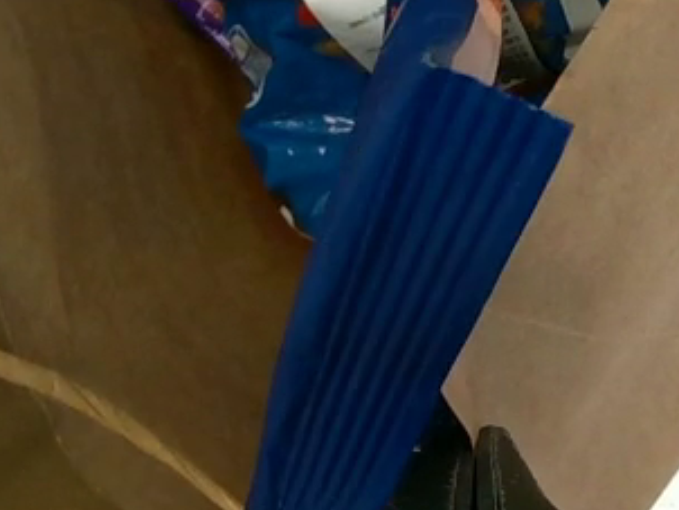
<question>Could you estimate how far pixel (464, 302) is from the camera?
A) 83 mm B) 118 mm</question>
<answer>B)</answer>
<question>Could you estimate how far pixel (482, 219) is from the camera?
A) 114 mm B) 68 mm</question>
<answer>A)</answer>
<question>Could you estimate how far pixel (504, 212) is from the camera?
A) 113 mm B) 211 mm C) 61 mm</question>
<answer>A)</answer>
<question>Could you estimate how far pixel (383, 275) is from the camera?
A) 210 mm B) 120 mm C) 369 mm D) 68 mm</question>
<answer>B)</answer>
